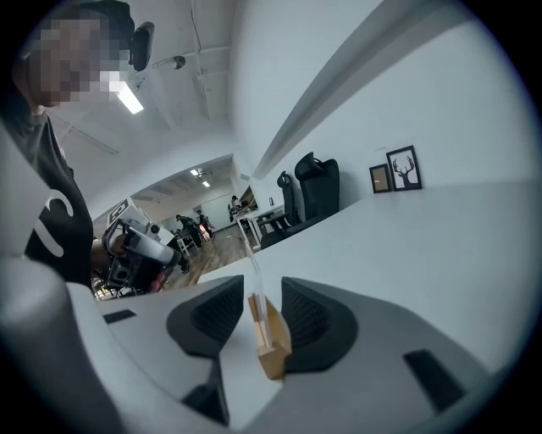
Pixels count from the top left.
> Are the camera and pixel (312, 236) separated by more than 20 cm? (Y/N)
Y
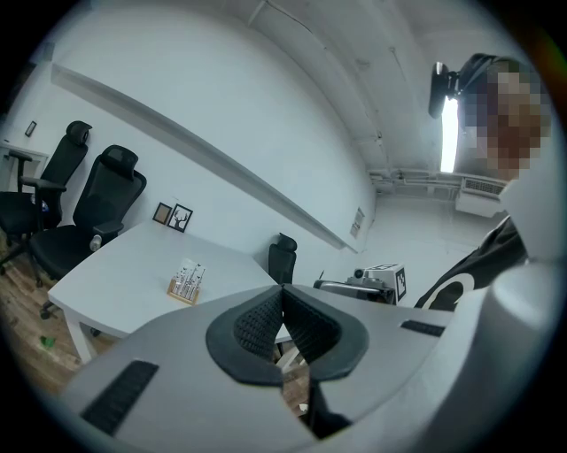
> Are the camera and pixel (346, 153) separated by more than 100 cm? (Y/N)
Y
